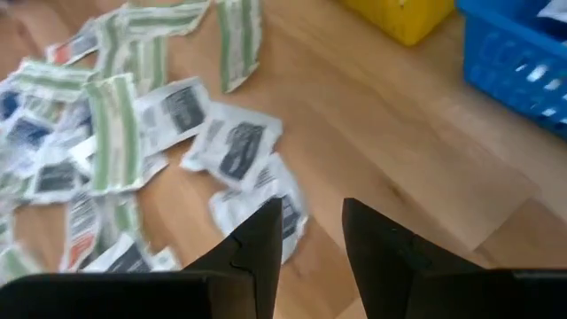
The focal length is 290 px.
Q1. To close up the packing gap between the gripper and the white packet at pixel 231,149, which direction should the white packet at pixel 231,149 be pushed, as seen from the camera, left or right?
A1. right

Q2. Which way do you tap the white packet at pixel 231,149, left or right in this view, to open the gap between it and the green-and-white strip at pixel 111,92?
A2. right

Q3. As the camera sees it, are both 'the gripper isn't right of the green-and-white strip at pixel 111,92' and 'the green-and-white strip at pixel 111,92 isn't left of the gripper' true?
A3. no

